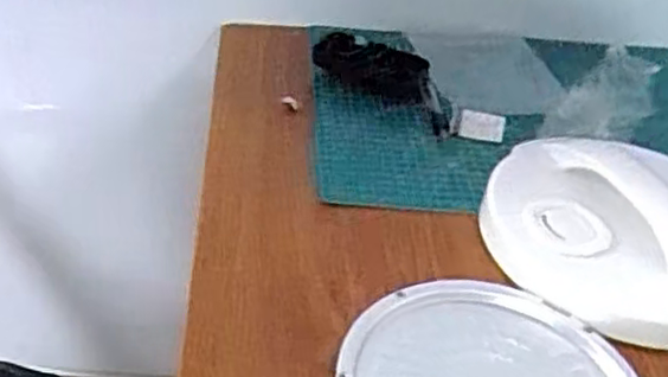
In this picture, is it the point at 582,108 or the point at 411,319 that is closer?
the point at 411,319

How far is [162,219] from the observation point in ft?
3.176

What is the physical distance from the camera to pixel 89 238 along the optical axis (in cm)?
101.1

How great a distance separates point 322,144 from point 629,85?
0.926ft

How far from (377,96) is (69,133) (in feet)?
1.259

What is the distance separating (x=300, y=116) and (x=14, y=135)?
395 mm

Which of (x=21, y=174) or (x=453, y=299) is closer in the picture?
(x=453, y=299)

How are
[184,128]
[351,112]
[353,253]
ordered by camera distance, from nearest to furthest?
[353,253] < [351,112] < [184,128]

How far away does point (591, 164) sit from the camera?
0.633 metres

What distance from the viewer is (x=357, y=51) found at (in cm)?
78.1

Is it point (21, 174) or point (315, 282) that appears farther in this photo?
point (21, 174)

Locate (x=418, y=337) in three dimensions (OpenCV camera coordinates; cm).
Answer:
(5.4, 9.6, 52.6)

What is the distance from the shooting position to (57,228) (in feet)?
3.294

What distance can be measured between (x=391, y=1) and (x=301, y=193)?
26.7cm

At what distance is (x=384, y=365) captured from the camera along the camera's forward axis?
1.648 feet

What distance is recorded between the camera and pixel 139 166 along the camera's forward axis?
920mm

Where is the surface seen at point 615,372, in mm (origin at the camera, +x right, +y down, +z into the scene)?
(175, 115, 522)

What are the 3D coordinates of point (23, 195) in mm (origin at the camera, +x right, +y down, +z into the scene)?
(-396, 8, 972)

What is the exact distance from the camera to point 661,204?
0.597 m

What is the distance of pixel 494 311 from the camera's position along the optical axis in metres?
0.551

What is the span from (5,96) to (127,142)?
148 mm

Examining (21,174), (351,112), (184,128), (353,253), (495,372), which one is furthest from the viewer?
(21,174)

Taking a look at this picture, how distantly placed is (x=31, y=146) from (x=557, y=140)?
1.948 ft
